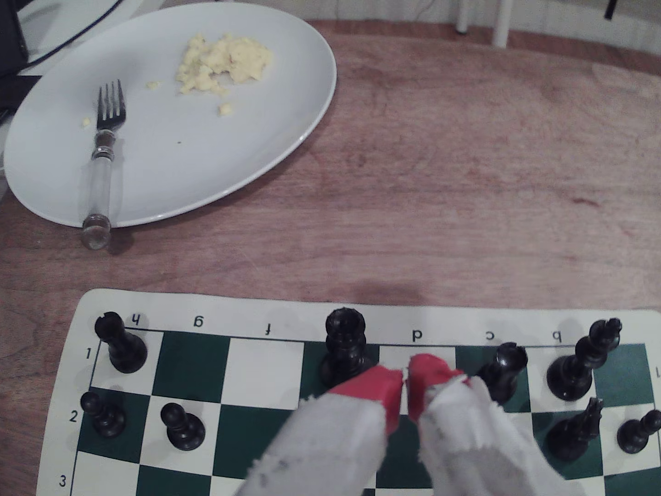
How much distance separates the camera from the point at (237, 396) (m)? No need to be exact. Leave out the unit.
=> 0.26
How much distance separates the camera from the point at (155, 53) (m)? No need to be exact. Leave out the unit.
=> 0.43
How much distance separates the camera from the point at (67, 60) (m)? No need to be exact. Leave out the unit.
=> 0.43
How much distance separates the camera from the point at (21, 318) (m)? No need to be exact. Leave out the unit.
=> 0.29
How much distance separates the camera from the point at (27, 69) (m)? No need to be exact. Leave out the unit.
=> 0.48
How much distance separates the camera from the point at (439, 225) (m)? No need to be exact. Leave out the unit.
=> 0.32
